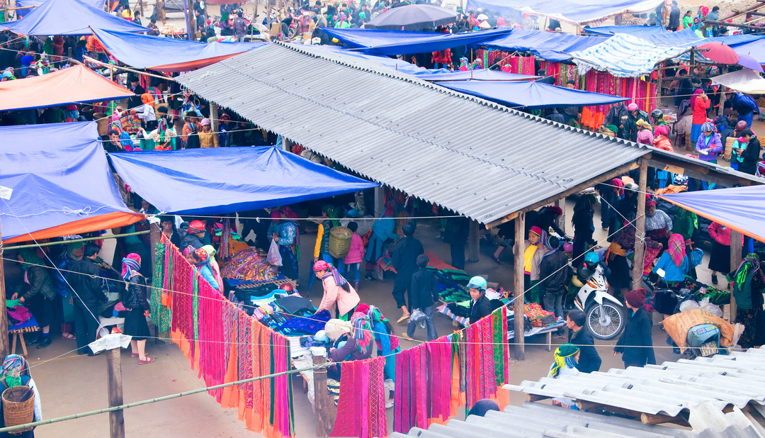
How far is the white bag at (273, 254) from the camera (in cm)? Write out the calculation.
Opposite edges: (274, 239), (274, 265)
Actual size ≈ 38.8 cm
Apparent size = 265 − 239 = 26 px
Focal length ≈ 750 px
Depth = focal length × actual size ÷ apparent size = 750 × 38.8 ÷ 26 = 1119.2 cm
